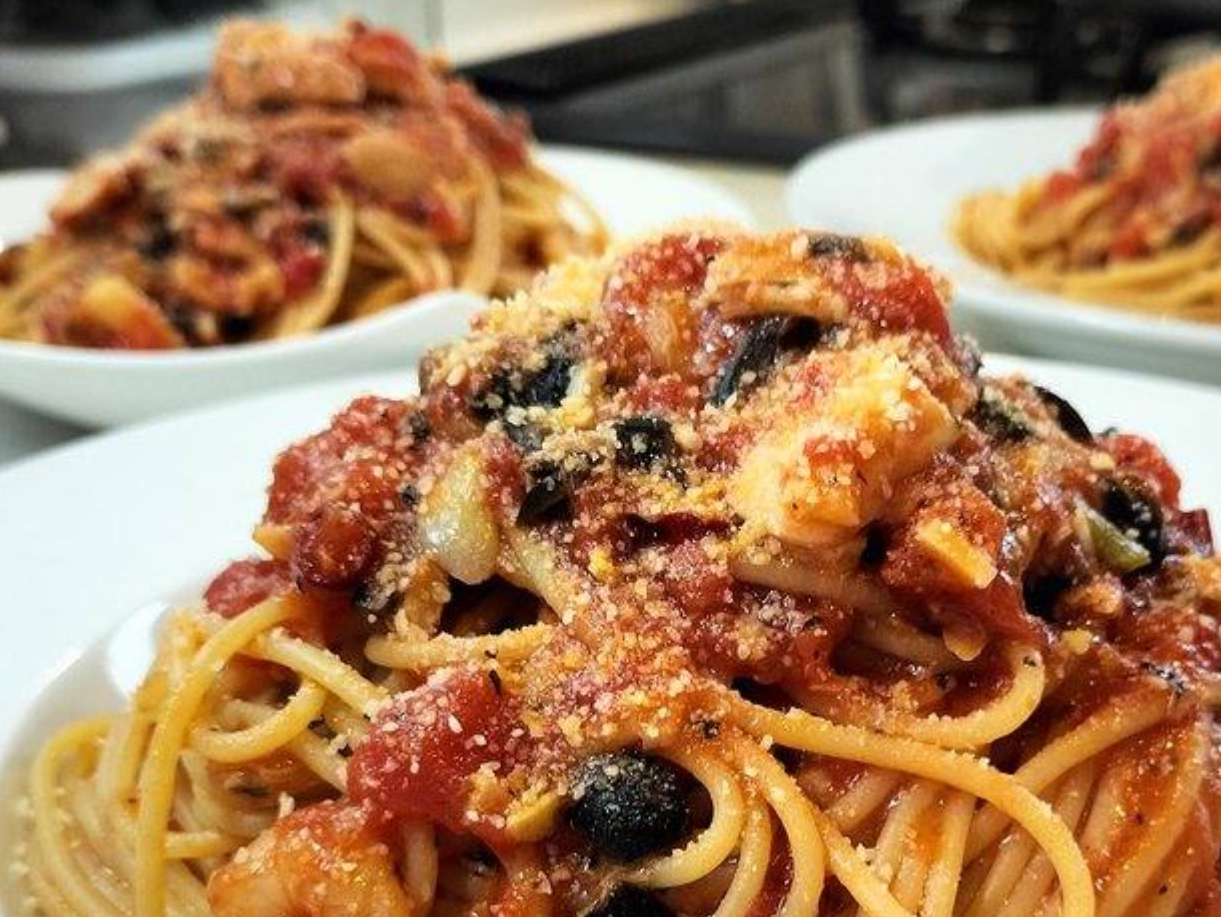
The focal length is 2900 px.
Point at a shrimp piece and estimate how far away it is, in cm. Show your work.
Position in the image: (837, 447)
Edges: (749, 529), (919, 375)
Span in the image = √((919 − 749)² + (529 − 375)²) = 229 px
Real span ≈ 2.5 cm
Distance = focal length × real span ÷ span in the image = 2900 × 2.5 ÷ 229 = 31.7 cm
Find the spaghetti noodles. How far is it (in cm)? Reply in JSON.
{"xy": [761, 781], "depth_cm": 32.9}
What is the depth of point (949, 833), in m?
0.332
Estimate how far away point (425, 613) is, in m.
0.341
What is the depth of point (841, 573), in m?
0.328
